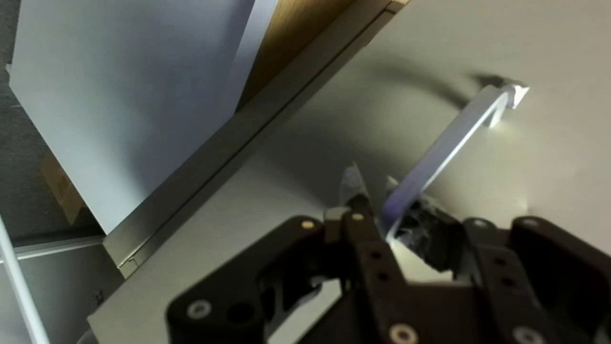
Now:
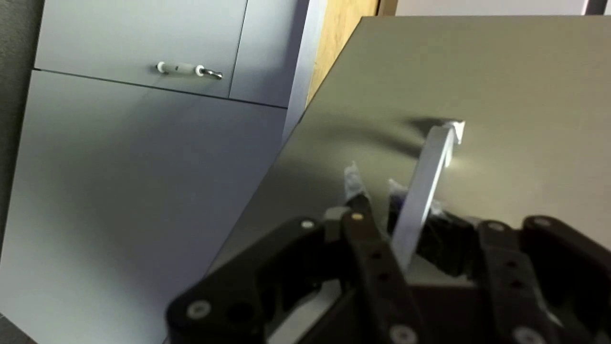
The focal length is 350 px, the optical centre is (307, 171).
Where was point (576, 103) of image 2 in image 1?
out of view
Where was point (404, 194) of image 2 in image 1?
moved
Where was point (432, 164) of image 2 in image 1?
moved
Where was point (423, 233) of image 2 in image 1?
on the gripper
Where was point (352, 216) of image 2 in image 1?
on the gripper
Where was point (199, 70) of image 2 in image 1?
out of view
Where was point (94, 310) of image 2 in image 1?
[76, 92]
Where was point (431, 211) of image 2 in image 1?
moved
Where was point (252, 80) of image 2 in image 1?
out of view
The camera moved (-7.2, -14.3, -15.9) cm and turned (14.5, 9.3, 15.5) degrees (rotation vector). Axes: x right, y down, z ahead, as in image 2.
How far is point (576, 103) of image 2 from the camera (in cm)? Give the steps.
Same point in image 1: out of view, so can't triangulate
Estimated depth ≈ 17.7 cm
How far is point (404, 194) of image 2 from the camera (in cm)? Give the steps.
Same point in image 1: it moved, so can't triangulate
Estimated depth ≈ 16.0 cm
